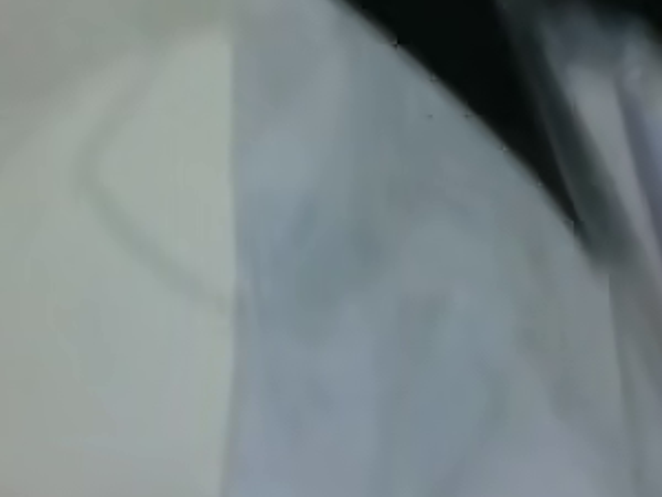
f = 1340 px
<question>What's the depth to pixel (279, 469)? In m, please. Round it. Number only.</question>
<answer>0.34</answer>
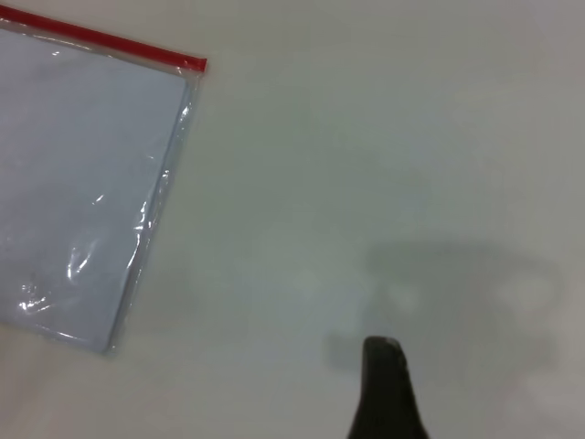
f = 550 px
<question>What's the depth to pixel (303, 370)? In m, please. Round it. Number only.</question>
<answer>0.41</answer>
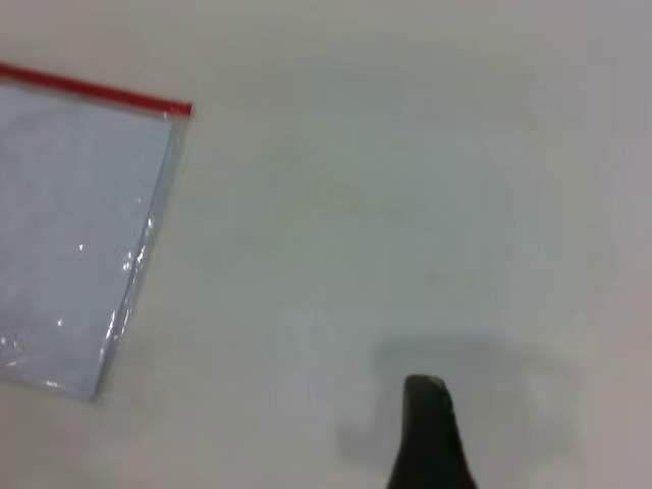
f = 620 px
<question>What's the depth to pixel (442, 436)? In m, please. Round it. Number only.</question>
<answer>0.10</answer>
